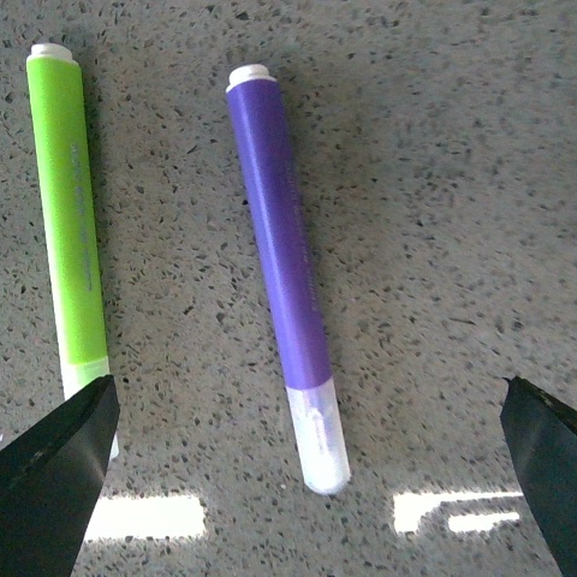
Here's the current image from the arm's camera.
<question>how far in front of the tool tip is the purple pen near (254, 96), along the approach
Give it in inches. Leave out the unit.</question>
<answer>2.8</answer>
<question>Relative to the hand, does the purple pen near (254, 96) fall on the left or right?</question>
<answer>left</answer>
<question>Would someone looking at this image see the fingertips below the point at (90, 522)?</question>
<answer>no</answer>
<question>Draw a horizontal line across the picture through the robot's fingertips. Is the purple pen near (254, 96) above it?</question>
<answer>yes</answer>
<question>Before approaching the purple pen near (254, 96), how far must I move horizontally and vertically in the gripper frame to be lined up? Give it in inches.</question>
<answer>0.4 left and 2.0 up</answer>
